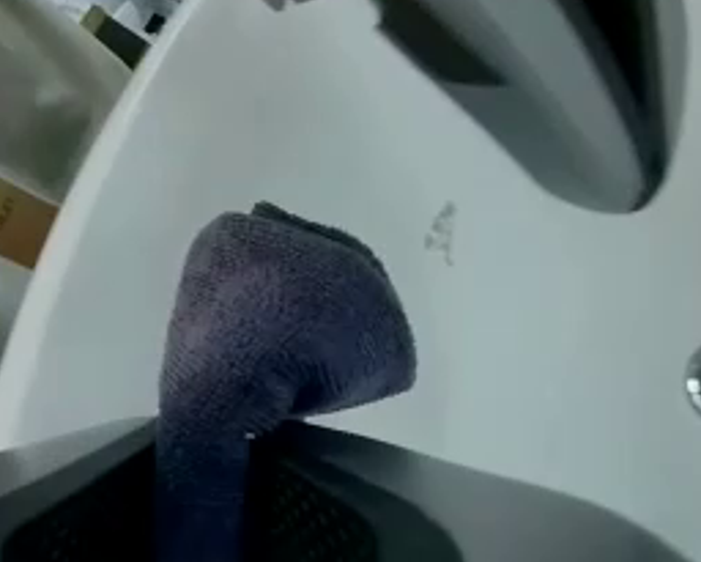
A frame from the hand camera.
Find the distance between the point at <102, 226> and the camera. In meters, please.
The depth is 0.144 m.
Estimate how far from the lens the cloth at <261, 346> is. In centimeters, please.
It's about 9.5 cm away.
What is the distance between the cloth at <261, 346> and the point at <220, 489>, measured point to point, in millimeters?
Roughly 34 mm in a straight line.
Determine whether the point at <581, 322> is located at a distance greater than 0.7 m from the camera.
No.
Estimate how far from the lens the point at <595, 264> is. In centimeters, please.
Looks like 31.9 cm.
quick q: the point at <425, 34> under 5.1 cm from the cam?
No.
